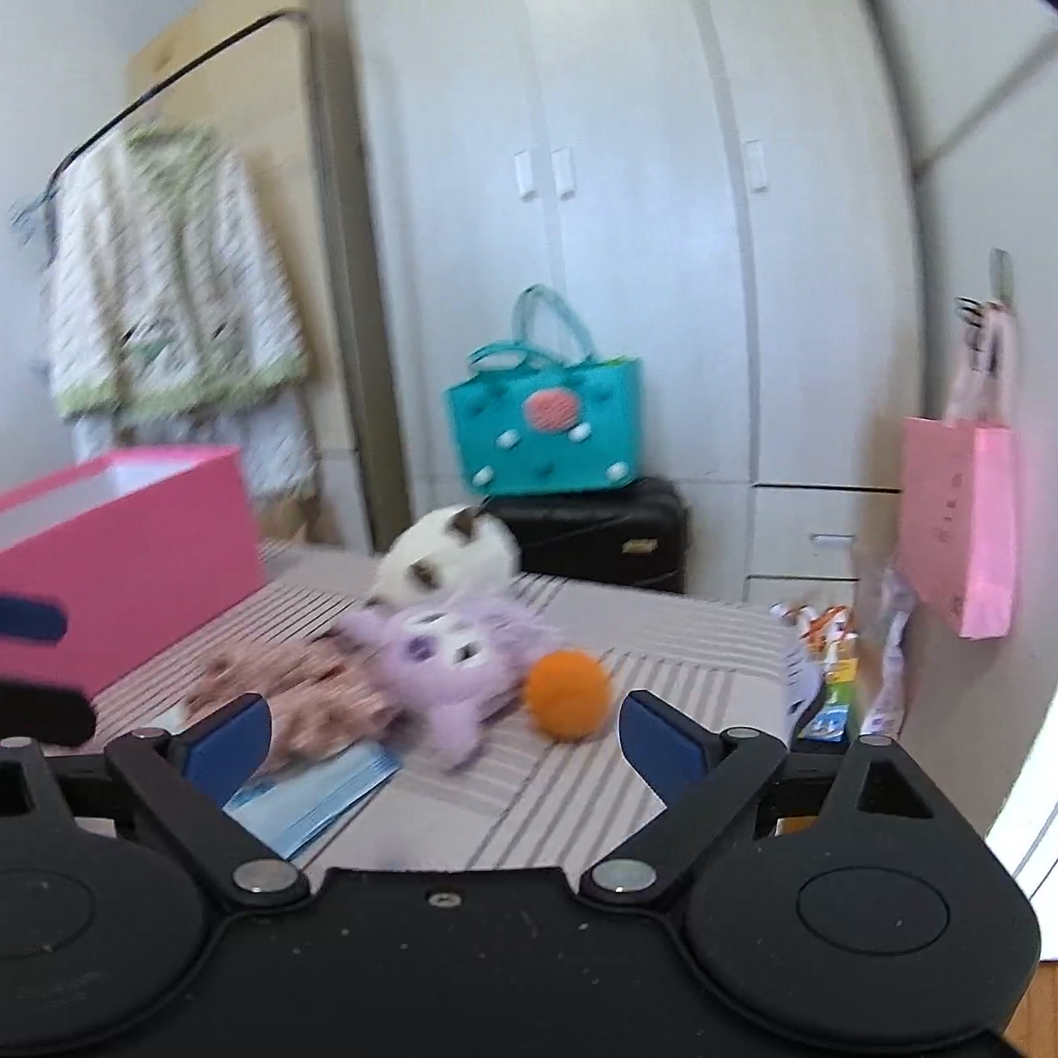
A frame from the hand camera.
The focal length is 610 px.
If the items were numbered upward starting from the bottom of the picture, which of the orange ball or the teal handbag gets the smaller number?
the orange ball
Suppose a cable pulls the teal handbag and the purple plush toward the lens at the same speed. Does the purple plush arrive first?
yes
